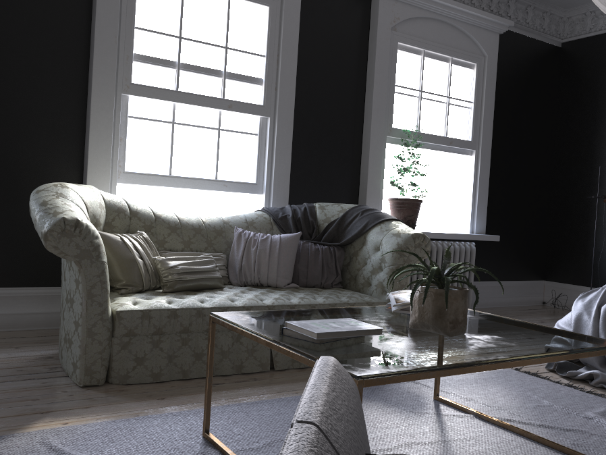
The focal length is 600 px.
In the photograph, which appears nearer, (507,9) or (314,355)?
(314,355)

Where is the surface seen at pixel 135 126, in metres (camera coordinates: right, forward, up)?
(-1.39, 5.00, 0.84)

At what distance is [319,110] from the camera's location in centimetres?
598

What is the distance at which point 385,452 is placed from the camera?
2624 mm

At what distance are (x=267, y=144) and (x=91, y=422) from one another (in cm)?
332

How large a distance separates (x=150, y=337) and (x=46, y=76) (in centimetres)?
239

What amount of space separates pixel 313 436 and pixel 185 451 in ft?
6.83

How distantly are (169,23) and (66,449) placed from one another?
12.1 ft

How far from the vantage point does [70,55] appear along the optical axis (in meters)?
4.72

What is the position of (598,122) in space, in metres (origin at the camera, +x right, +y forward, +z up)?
(3.72, 7.48, 1.32)

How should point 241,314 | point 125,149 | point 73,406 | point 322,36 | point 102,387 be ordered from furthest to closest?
point 322,36, point 125,149, point 102,387, point 73,406, point 241,314

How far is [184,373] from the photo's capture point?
3555mm

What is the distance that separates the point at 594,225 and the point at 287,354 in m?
6.54

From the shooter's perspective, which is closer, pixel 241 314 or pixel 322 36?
pixel 241 314

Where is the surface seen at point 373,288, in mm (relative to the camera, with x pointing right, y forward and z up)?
(542, 4585, -469)

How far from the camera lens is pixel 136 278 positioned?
3.89 m

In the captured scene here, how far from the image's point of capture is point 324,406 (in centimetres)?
74

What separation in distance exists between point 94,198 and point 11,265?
42.6 inches

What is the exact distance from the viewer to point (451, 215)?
7.45 meters

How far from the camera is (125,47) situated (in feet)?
15.9

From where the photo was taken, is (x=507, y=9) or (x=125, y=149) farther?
(x=507, y=9)

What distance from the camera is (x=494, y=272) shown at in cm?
750

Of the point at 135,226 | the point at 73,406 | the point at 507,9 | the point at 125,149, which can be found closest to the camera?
the point at 73,406
